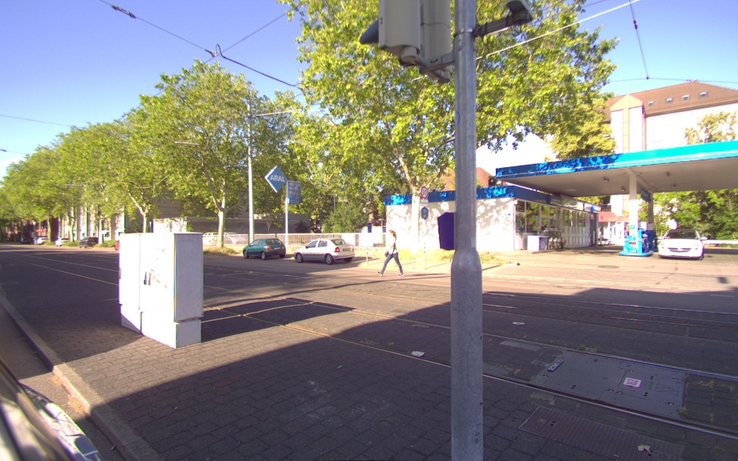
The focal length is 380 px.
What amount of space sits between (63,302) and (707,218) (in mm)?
56090

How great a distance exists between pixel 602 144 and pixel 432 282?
155 ft

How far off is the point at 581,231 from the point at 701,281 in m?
26.0

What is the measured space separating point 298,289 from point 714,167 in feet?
74.5

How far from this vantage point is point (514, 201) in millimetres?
22741

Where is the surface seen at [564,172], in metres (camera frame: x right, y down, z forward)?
(10.87, -2.98, 20.69)

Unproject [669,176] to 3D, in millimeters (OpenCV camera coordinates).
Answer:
(17863, -2999, 22345)

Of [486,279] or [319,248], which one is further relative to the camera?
[319,248]

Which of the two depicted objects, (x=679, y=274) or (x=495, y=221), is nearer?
(x=679, y=274)

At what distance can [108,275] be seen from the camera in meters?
14.2

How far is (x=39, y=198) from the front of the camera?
56359mm

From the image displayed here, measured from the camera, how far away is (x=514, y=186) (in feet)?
74.3

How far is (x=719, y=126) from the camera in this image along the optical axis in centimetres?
4242

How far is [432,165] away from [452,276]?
9.59 meters

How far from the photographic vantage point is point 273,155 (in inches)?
1375

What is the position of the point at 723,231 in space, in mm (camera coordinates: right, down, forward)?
(35199, 173, 37412)

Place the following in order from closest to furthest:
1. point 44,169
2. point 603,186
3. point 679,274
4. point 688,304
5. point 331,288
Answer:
point 688,304 < point 331,288 < point 679,274 < point 603,186 < point 44,169

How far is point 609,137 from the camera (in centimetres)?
4929

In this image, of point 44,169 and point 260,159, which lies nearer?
point 260,159

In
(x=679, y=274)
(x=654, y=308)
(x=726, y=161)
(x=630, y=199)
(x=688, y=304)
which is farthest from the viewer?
(x=630, y=199)

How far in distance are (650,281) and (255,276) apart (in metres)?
13.0

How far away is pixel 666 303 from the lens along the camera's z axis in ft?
24.9

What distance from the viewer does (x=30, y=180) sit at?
60090mm
